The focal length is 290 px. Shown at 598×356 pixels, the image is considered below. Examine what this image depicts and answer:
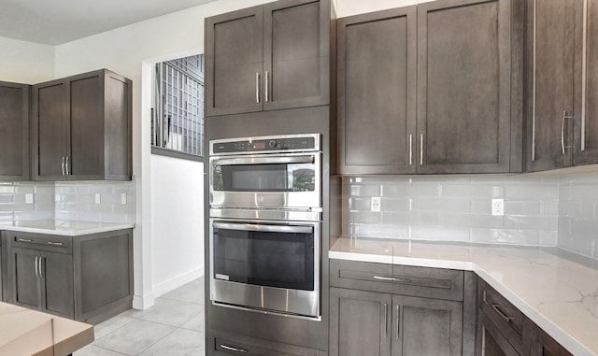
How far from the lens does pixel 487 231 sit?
1994 millimetres

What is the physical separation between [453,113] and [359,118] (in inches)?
22.4

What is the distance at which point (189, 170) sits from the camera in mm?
3938

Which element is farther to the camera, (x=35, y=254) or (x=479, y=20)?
(x=35, y=254)

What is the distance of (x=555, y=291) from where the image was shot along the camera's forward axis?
1.12m

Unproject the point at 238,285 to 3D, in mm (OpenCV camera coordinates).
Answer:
(-404, 720, 1952)

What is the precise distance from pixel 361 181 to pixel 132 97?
2.55 m

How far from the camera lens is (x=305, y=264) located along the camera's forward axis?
1800mm

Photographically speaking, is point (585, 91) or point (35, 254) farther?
point (35, 254)

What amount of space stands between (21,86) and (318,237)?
3.62 metres

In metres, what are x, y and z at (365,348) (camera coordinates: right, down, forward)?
(0.39, 0.99, 1.70)

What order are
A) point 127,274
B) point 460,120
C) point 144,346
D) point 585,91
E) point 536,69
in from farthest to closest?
1. point 127,274
2. point 144,346
3. point 460,120
4. point 536,69
5. point 585,91

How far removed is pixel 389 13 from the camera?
1.89m

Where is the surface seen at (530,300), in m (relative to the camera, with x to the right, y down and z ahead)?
(0.82, 0.43, 1.04)

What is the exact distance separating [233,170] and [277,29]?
0.99 m

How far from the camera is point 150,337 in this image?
8.20 ft

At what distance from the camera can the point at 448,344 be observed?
1560 millimetres

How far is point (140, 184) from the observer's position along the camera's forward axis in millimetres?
3049

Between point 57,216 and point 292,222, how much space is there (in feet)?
11.0

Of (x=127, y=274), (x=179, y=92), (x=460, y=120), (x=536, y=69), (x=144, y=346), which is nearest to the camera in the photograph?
(x=536, y=69)

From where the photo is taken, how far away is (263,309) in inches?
74.4

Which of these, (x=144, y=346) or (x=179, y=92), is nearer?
(x=144, y=346)

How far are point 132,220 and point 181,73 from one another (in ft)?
7.11
